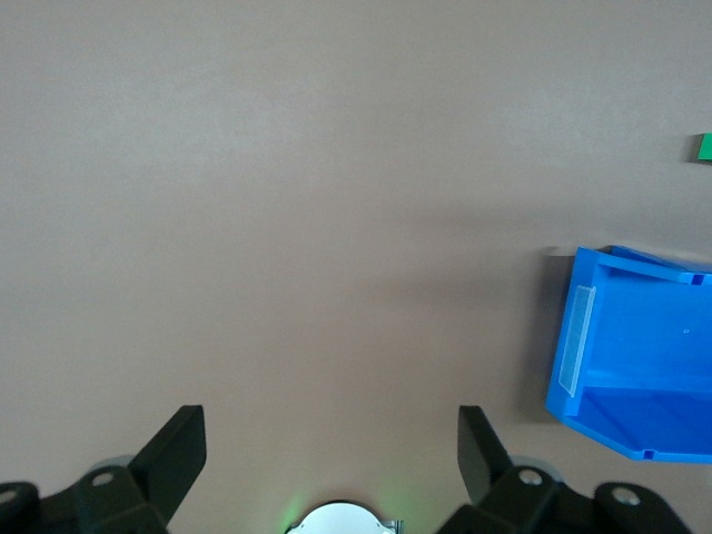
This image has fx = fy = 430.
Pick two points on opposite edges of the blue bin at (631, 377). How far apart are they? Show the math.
Physical size ≈ 26.9 cm
Opposite edges: (629, 248), (629, 456)
Size in the image = 456 - 248 = 208 px
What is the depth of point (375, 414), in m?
0.671
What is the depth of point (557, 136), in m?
0.571
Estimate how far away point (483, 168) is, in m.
0.581
